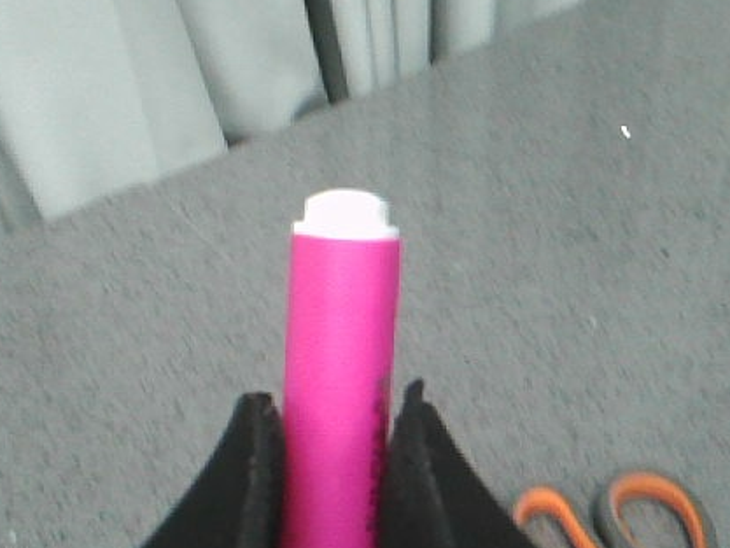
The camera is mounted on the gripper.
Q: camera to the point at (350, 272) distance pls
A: The camera is 0.104 meters from the point at (350, 272).
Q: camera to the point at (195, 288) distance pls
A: The camera is 0.458 meters from the point at (195, 288).
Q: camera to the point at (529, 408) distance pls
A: The camera is 0.387 meters from the point at (529, 408).
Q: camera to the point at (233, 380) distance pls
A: The camera is 0.404 meters from the point at (233, 380).
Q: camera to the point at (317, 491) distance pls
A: The camera is 0.106 meters from the point at (317, 491).
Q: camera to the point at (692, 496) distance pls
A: The camera is 0.333 meters from the point at (692, 496).
